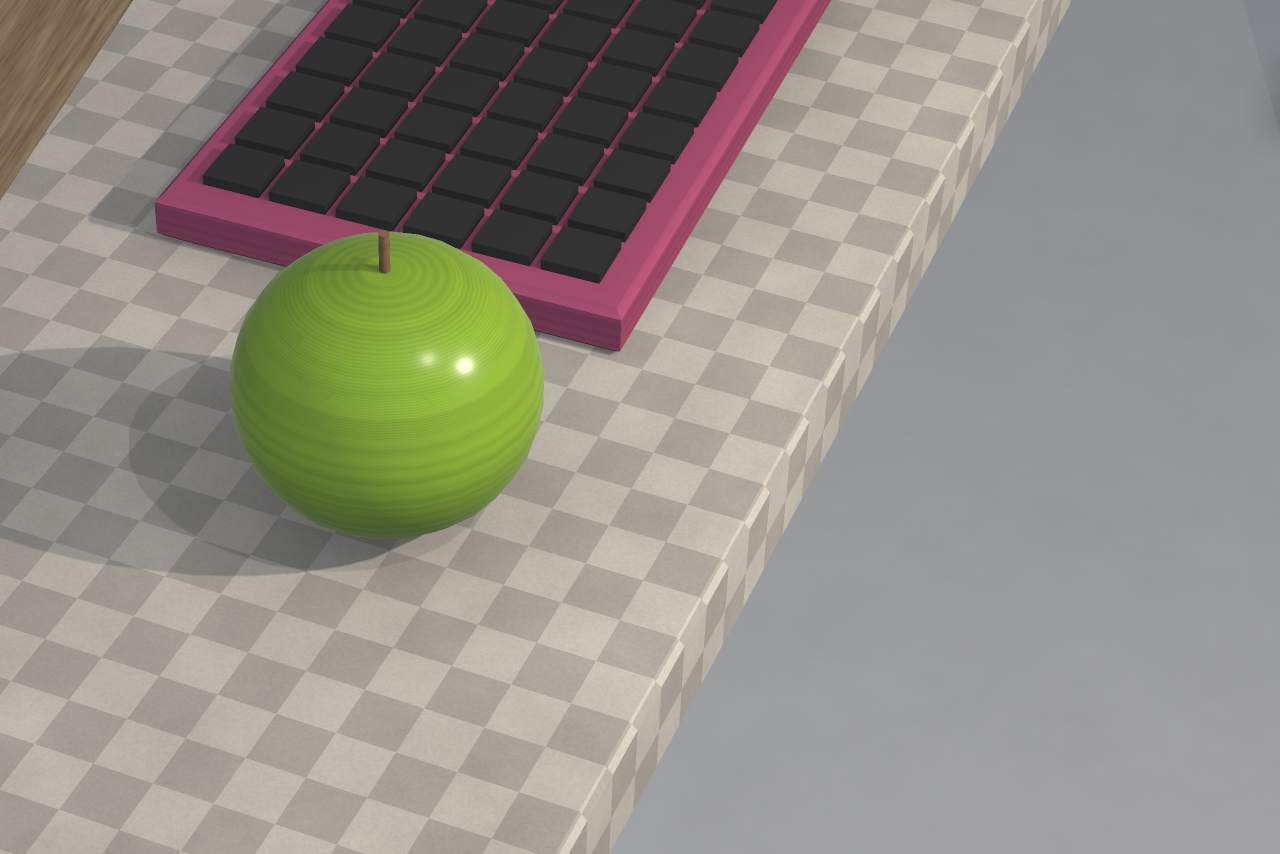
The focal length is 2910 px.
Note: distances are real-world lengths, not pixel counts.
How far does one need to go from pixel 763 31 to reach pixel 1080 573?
3.152ft

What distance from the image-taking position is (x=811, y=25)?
0.851m

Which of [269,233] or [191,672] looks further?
[269,233]

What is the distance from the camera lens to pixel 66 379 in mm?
722

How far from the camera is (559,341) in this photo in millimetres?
741

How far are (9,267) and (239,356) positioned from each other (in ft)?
0.413

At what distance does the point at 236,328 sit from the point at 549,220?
85 millimetres

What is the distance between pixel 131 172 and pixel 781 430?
20.0cm

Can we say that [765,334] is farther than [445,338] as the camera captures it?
Yes

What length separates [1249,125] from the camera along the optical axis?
2.118m

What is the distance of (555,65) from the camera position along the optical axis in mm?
808

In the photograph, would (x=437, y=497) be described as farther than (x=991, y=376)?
No

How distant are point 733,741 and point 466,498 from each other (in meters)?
0.986

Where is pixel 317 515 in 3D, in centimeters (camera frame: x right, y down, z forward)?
(-7.3, 2.0, 65.8)

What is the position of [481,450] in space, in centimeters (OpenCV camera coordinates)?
(-3.5, 0.5, 64.9)

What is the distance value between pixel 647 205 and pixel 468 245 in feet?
0.165

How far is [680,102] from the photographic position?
79.6cm

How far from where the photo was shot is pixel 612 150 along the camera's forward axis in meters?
0.782

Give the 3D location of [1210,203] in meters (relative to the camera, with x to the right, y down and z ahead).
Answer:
(0.400, -0.157, 2.041)

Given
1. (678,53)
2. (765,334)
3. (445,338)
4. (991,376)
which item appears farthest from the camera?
(991,376)

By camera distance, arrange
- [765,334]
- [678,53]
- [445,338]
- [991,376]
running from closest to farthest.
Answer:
[445,338], [765,334], [678,53], [991,376]

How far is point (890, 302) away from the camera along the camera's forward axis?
780mm

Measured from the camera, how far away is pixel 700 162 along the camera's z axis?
30.69 inches
